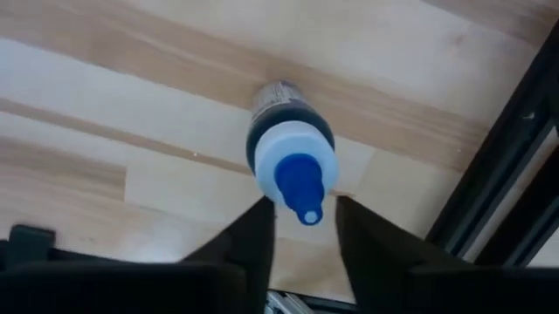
Comparing the small dark bottle at (x=288, y=131) and the spot at pixel (x=196, y=174), the more distant object is the spot at pixel (x=196, y=174).
Between the spot at pixel (x=254, y=208) and the spot at pixel (x=128, y=206), the one lying at greater depth is the spot at pixel (x=128, y=206).
Relative to the camera, the blue cap at (x=300, y=185) sits at a depth of 8.4cm.
The spot at pixel (x=371, y=101) is at a depth of 18.7cm.
Relative to the camera, the spot at pixel (x=480, y=250) sits at a depth of 23.3cm.
The spot at pixel (x=252, y=35) is at a depth of 16.6cm.
In this image, the depth of the spot at pixel (x=247, y=31) is roughly 16.5cm.
